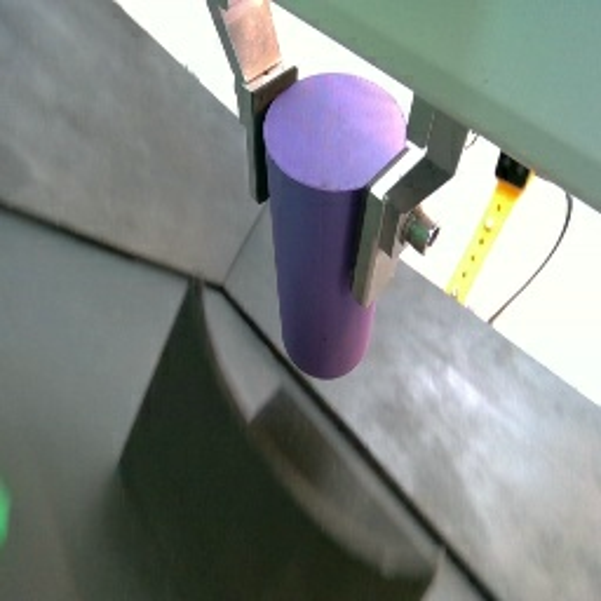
farther of the point at x=254, y=402 and the point at x=315, y=473 = the point at x=254, y=402
farther of the point at x=440, y=470 and the point at x=76, y=510 = the point at x=440, y=470
farther of the point at x=109, y=172 and the point at x=566, y=294 = the point at x=566, y=294
the point at x=508, y=529 camera distance = 29 cm
point-to-point distance the point at x=440, y=470–the point at x=315, y=473 = 16 cm
the point at x=254, y=402 ↔ the point at x=76, y=510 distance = 17 cm
